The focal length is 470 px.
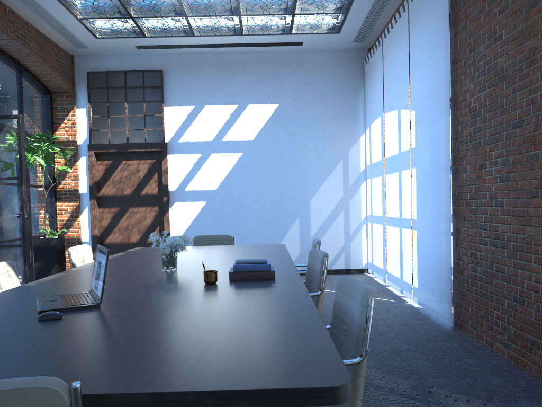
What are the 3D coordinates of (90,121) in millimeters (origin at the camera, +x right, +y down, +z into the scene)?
(-3185, -1776, 8288)

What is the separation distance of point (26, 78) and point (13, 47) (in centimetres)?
97

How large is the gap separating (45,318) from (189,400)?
1.12 meters

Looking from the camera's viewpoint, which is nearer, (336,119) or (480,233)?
(480,233)

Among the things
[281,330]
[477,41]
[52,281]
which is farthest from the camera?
[477,41]

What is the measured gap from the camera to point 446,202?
471cm

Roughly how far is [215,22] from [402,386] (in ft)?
19.0

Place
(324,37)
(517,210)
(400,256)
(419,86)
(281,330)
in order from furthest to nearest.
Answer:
(324,37) → (400,256) → (419,86) → (517,210) → (281,330)

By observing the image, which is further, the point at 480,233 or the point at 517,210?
the point at 480,233

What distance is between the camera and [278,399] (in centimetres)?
122

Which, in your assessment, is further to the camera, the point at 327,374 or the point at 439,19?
the point at 439,19

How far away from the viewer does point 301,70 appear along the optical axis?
8.35 m

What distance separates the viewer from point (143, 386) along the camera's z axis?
1256 mm

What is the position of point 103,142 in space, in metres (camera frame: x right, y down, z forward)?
(-2.97, -1.41, 8.30)

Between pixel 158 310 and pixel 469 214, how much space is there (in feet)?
10.7

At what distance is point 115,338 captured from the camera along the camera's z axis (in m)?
1.72

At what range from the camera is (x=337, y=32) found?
7.47 metres

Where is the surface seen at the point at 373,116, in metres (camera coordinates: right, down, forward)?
(1.69, -1.72, 7.69)

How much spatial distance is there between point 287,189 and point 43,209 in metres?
4.22

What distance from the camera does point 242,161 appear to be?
8398mm

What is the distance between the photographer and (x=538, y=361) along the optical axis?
330 centimetres

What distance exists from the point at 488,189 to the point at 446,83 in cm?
128

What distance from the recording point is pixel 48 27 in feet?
22.8
